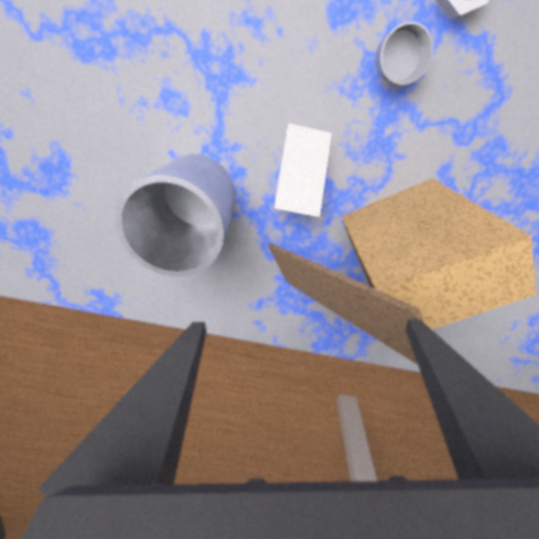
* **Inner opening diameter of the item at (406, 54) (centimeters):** 4.2
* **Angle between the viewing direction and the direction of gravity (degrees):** 27
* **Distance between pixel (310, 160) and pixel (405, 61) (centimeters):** 12.1
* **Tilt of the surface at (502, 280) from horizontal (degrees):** 0
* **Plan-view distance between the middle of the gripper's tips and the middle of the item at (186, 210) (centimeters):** 10.1
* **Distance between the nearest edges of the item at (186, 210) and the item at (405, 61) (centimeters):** 17.1
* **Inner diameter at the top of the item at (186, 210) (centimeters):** 7.5
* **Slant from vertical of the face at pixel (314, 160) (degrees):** 54
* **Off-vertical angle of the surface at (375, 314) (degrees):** 27
